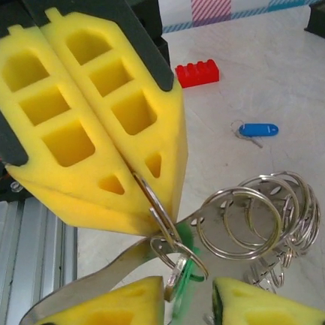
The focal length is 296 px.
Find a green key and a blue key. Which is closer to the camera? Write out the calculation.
Green key: at (186, 276), depth ≈ 8.9 cm
Blue key: at (256, 130), depth ≈ 36.9 cm
Compare the depths: 8.9 < 36.9
Answer: green key
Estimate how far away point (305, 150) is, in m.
0.347
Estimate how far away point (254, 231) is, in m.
0.095
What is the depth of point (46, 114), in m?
0.078
